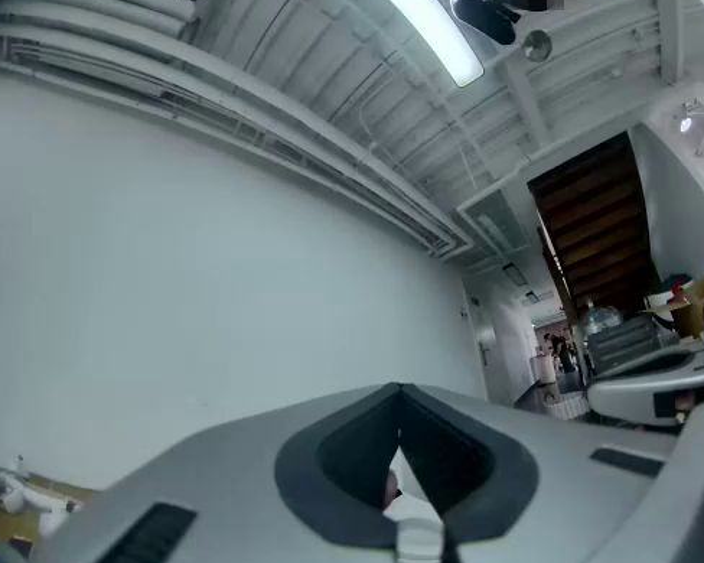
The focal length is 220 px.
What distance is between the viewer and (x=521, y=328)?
412.4 centimetres

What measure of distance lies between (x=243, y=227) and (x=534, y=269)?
438.9 cm

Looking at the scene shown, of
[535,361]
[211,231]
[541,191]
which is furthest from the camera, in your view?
[535,361]

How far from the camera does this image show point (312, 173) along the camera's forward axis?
1.493 m

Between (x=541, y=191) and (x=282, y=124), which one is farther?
(x=541, y=191)

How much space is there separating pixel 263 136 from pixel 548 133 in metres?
2.401

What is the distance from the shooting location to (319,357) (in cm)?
119.6

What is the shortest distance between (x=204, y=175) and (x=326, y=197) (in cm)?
90.3

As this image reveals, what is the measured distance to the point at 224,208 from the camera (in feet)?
3.799

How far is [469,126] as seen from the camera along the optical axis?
139.0 centimetres

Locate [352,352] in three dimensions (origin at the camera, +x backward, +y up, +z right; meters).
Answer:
(-1.338, -0.449, -0.003)

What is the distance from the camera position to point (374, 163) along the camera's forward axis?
56.62 inches

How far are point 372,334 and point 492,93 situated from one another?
203.3 cm

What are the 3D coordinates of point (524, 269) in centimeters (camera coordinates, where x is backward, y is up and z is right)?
(-312.7, 23.2, 304.9)

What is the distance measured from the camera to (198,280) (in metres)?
0.957

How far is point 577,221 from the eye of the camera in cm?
160.4

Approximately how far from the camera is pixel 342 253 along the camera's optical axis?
1615mm

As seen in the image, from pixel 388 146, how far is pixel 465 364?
236.2 cm

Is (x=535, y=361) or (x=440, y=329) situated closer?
(x=440, y=329)

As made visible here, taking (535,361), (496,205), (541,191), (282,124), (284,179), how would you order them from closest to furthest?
(282,124), (284,179), (541,191), (496,205), (535,361)

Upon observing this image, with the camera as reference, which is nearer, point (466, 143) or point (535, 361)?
point (466, 143)

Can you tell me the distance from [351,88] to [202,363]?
1.821m

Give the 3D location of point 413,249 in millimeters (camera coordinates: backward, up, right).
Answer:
(-2325, 365, 671)
